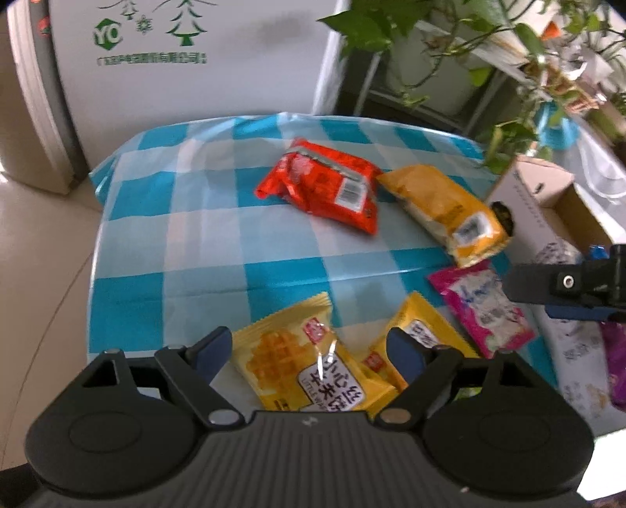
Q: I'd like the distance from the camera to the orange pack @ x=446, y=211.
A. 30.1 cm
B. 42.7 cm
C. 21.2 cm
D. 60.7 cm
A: C. 21.2 cm
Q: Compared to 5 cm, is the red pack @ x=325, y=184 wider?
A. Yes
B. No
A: A. Yes
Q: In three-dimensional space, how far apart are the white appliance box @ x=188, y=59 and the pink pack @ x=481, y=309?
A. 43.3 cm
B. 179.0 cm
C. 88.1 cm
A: A. 43.3 cm
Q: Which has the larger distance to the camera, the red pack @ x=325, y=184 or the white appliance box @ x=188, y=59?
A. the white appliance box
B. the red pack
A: A. the white appliance box
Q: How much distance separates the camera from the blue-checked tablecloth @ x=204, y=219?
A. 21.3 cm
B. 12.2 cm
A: A. 21.3 cm
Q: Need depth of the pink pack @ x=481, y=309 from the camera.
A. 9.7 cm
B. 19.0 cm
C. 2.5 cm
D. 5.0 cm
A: B. 19.0 cm
